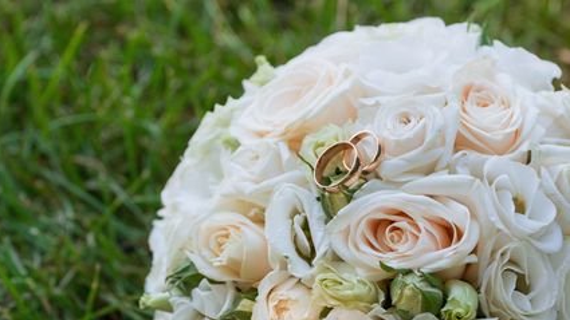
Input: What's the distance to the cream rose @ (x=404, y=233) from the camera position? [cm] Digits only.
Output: 72.9
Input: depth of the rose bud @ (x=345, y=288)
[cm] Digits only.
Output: 72.5
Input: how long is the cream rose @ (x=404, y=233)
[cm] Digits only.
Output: 6.4
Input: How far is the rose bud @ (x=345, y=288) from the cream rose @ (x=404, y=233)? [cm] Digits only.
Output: 3.5
